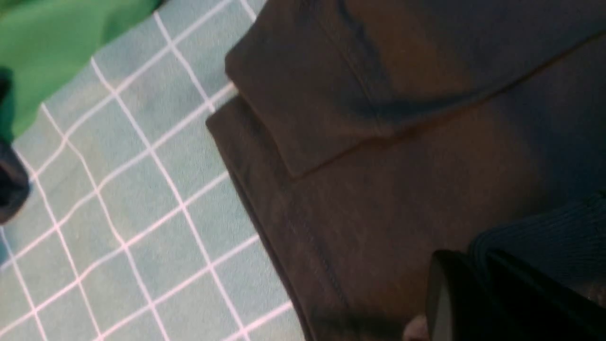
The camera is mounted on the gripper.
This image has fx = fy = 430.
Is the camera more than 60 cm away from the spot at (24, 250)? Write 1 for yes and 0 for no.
0
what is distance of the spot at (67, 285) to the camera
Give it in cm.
around 28 cm
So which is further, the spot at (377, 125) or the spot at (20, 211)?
the spot at (20, 211)
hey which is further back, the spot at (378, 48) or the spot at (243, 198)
the spot at (243, 198)
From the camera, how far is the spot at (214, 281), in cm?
around 24 cm
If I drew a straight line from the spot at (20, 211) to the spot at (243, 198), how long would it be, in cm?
around 17 cm
